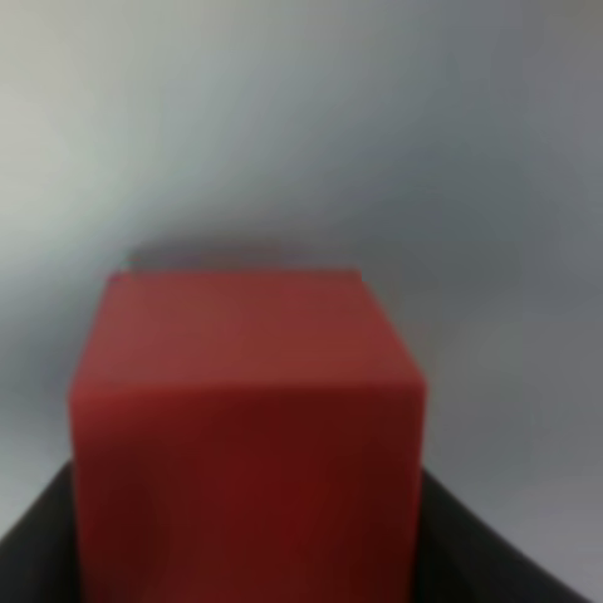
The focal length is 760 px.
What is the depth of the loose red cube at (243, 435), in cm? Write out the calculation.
Physical size ≈ 4.3 cm
Edges: (72, 435), (421, 435)
Size in the image = 421 - 72 = 349 px
Depth = focal length * physical size / size in the image = 760 * 4.3 / 349 = 9.4 cm
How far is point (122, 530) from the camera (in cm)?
9.9
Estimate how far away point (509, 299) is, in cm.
12.9
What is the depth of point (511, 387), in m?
0.135
